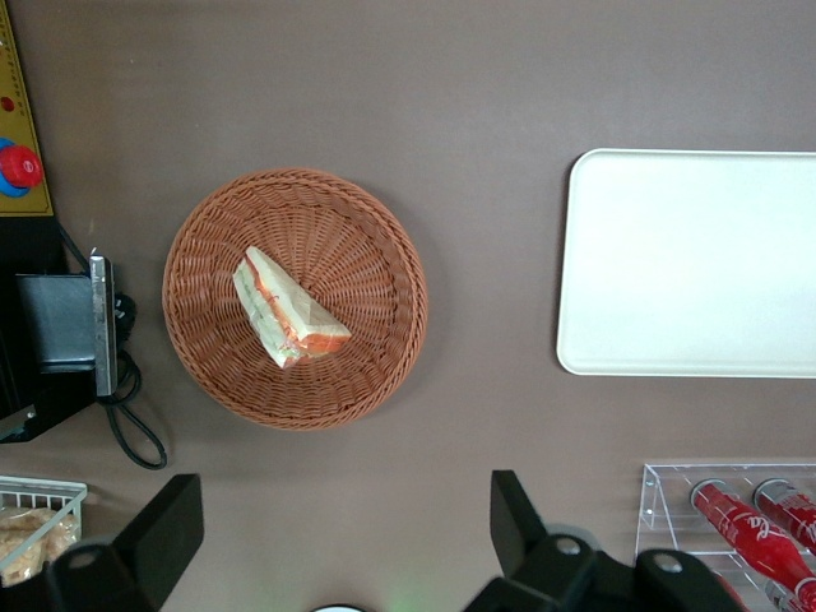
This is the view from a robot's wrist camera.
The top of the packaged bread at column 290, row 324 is 130 mm above the table.
